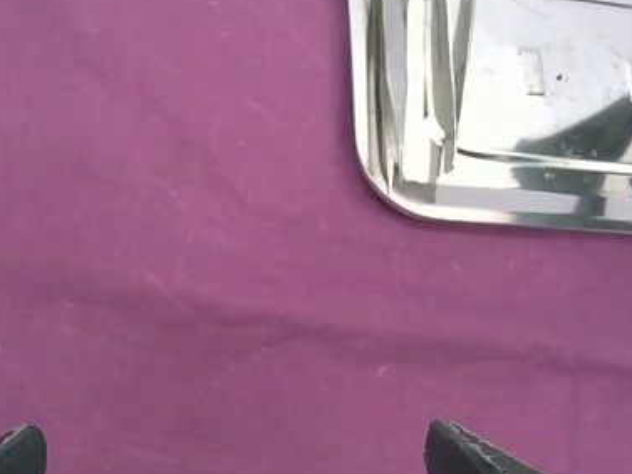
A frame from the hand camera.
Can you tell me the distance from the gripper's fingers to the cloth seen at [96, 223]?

That's about 13.7 centimetres.

